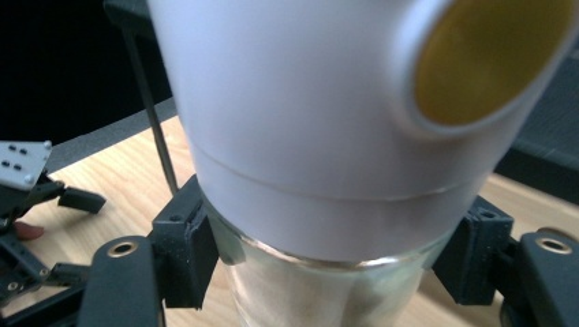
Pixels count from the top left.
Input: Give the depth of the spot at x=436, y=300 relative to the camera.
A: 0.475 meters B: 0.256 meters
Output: B
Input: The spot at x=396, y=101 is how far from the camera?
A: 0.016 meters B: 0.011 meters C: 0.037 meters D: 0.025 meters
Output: C
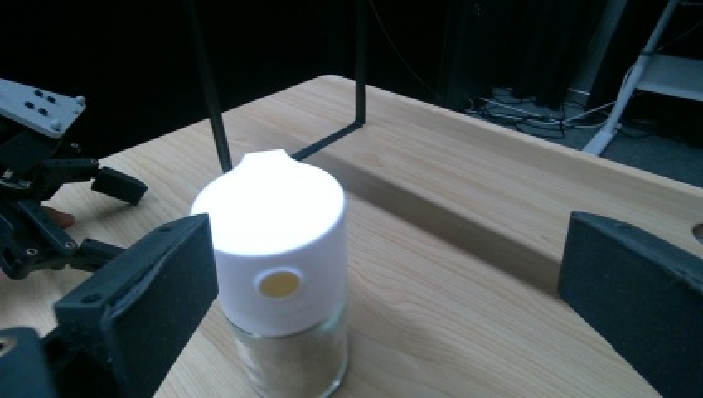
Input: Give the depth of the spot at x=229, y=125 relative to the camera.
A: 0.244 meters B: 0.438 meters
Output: B
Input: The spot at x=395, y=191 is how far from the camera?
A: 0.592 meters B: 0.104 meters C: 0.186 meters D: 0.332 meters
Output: D
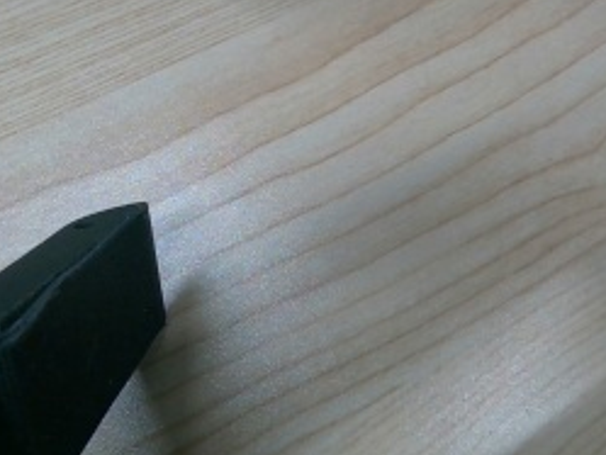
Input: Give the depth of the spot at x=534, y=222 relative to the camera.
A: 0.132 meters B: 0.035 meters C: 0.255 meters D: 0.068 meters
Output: A
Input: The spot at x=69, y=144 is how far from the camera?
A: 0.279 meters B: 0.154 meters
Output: B
